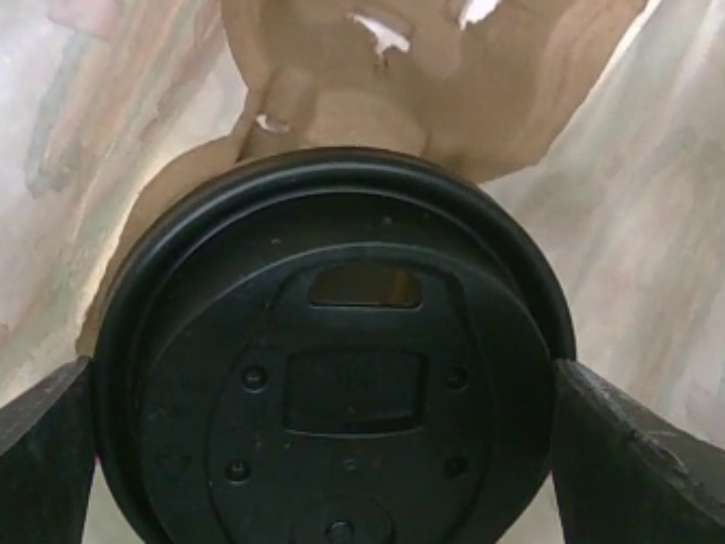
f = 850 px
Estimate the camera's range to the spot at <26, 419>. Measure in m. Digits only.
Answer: 0.112
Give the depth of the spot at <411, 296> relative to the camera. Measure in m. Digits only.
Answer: 0.136
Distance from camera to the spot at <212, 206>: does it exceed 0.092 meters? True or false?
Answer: true
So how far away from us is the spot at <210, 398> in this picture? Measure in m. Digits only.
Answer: 0.133
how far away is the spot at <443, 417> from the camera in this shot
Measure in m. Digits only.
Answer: 0.142
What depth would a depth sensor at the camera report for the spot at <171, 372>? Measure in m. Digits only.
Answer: 0.130
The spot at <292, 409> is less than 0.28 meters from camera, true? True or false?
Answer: true
